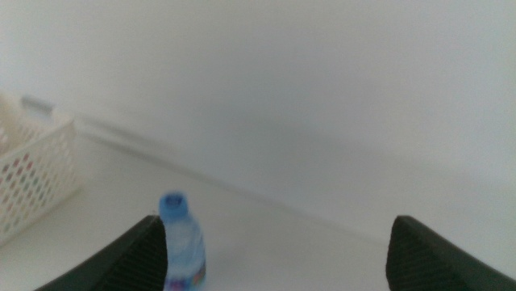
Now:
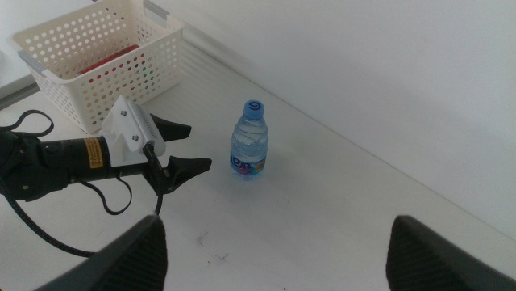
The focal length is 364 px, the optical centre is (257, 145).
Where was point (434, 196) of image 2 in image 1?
hidden
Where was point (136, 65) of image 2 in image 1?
[10, 176]
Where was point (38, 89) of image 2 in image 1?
out of view
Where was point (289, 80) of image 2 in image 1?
[219, 159]
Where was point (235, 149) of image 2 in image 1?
hidden
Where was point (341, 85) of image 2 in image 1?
[280, 153]
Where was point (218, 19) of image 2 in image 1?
[122, 105]
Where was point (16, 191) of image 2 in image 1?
moved
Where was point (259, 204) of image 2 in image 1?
out of view
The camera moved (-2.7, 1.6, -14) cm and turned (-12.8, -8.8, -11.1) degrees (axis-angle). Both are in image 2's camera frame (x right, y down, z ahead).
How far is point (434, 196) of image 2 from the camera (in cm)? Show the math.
Same point in image 1: hidden, so can't triangulate
Depth ~ 71.3 cm
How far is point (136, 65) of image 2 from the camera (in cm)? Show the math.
Same point in image 1: (10, 176)
Lens distortion: small
Without the rotation = (10, 176) rotated by (12.8, 8.8, 11.1) degrees = (87, 55)
Shift in x = 87 - 136 = -49 px
Pixels from centre = 87 - 257 = -170 px
Depth = (focal length * move right - pixels from centre * move ahead) / shift = (364 * (-2.7) - (-170) * (-14)) / (-49) = (-982.8 - 2380) / (-49) = -3362.8 / (-49) = 68.6 cm
